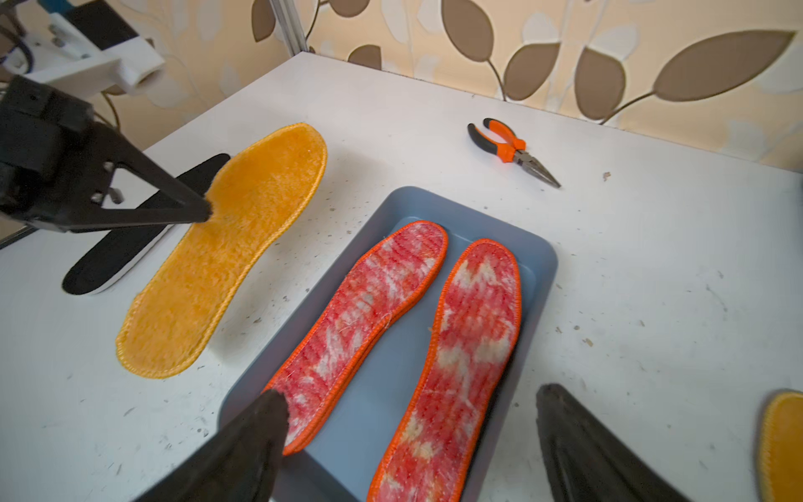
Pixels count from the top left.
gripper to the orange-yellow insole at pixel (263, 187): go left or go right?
I'm going with left.

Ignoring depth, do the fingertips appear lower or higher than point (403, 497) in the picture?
In the picture, the fingertips appear higher than point (403, 497).

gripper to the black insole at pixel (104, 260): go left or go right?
I'm going with left.

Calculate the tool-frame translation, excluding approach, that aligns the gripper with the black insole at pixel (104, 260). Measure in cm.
In the gripper's frame, pointing the fingers straight at the black insole at pixel (104, 260) calls for a shift of 37.4 cm to the left and 8.1 cm down.

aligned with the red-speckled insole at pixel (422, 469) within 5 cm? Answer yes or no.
no

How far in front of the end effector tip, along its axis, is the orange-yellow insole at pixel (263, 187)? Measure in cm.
19.8 cm or so.

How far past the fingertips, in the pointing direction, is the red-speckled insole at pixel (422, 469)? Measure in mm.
About 49 mm, forward only.

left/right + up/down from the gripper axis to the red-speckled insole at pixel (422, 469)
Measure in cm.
Move 0.9 cm to the right and 13.1 cm down.

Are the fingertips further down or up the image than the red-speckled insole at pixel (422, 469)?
In the image, the fingertips appear further up.

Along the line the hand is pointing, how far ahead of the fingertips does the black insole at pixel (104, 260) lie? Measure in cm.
23.4 cm from the fingertips.

